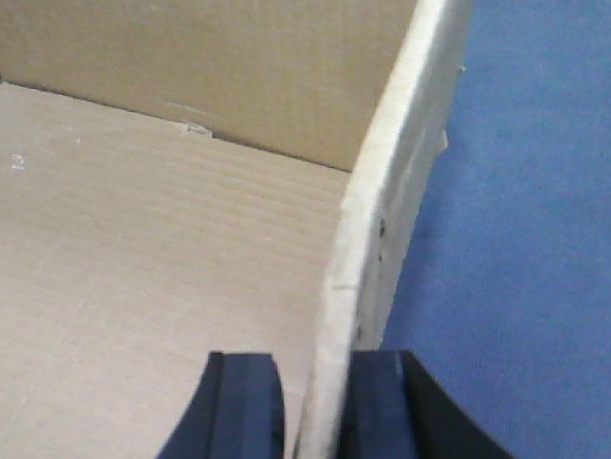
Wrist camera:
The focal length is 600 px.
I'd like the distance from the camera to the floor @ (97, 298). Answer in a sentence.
The floor @ (97, 298) has a depth from the camera of 298 mm.
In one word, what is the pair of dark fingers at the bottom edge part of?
Gripper
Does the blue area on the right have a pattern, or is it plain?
It looks plain, with no bold pattern on it.
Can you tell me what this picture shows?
A close-up from above of the pale edge of what looks like an open cardboard box, with a blue surface on the right and two dark gripper fingers at the bottom.
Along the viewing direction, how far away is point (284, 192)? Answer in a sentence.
From the viewpoint of this photo, point (284, 192) is 341 mm away.
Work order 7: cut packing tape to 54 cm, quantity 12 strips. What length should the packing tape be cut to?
54 cm
